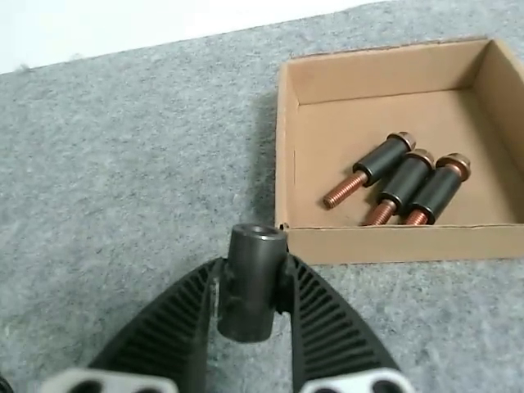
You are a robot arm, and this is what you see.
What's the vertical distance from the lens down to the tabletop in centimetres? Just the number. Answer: 18.9
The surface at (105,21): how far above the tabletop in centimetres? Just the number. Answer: 3.3
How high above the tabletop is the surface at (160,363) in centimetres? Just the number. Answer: 11.0
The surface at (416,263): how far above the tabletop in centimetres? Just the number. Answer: 0.0
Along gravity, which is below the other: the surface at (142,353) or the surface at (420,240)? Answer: surface at (420,240)
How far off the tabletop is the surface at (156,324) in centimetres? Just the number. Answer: 10.5
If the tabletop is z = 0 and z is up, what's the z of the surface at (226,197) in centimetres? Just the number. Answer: 0.0
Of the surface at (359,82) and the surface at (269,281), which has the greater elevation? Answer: surface at (269,281)
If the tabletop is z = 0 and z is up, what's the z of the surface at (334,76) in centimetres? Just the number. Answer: 2.5
